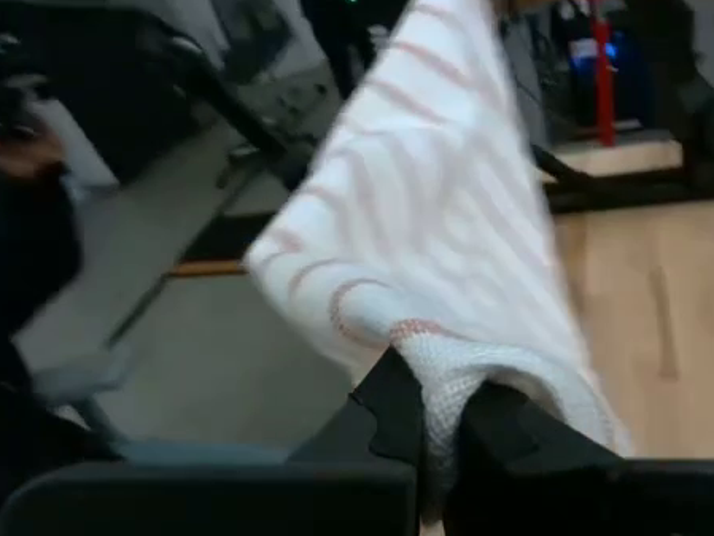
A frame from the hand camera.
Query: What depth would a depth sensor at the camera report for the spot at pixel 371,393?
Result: Roughly 0.08 metres.
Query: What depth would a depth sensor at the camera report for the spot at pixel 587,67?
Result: Roughly 2.27 metres.
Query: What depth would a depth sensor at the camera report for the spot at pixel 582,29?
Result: Roughly 2.30 metres.
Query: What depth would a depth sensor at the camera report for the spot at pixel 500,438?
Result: Roughly 0.06 metres.
